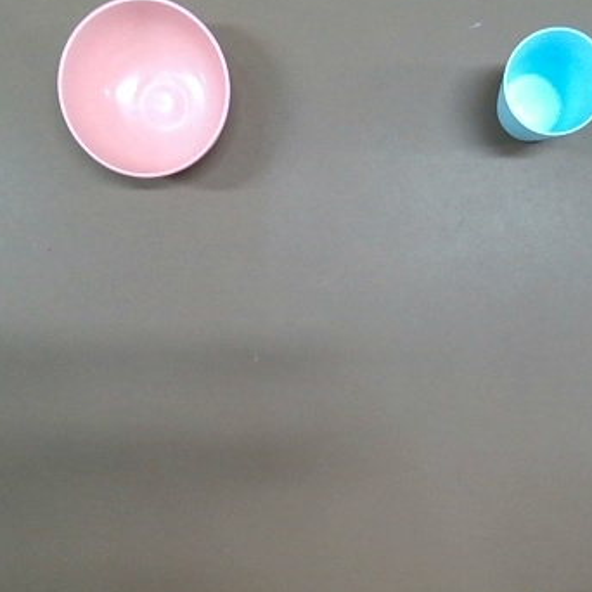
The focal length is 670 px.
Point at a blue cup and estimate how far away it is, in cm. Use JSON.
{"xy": [556, 71], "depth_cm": 53.8}
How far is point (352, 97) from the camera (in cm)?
56.5
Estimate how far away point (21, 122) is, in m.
0.572
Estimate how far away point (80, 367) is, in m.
0.605
